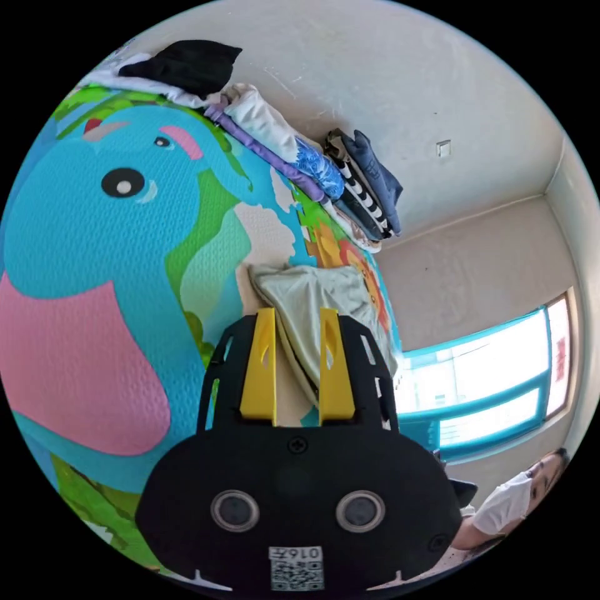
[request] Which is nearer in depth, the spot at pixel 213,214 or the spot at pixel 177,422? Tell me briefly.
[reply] Going with the spot at pixel 177,422.
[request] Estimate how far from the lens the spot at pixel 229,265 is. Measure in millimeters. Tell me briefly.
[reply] About 198 mm from the camera.
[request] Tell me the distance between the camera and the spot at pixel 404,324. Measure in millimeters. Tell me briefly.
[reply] Roughly 1773 mm from the viewpoint.
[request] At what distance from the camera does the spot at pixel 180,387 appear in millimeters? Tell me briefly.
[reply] Maybe 116 mm.
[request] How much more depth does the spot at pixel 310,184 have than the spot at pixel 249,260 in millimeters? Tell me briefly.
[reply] 233 mm behind.
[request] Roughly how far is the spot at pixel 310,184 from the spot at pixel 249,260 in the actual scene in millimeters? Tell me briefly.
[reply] Around 396 mm, point to point.
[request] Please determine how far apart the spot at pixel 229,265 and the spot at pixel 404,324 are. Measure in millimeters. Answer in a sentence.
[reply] They're about 2020 mm apart.
